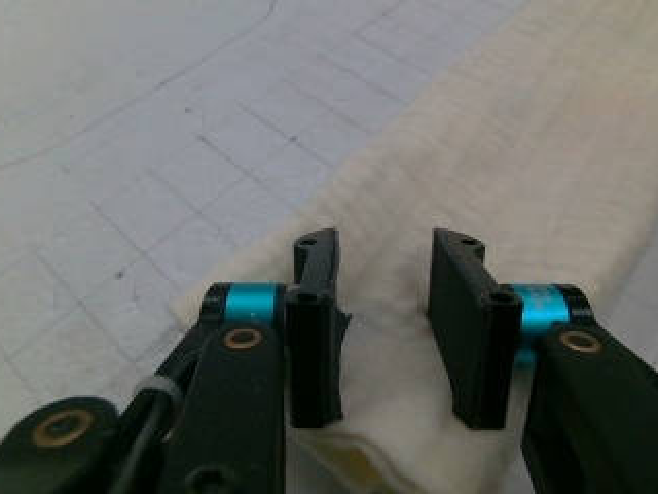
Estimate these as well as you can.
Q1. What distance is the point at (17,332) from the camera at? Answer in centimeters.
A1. 11.6 cm

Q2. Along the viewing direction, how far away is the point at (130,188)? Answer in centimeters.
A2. 14.0 cm

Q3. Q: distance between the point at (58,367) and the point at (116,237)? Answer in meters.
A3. 0.038 m

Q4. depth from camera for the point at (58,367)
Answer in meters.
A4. 0.110 m

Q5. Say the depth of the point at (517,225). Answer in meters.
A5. 0.113 m

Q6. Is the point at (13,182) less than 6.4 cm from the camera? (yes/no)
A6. no

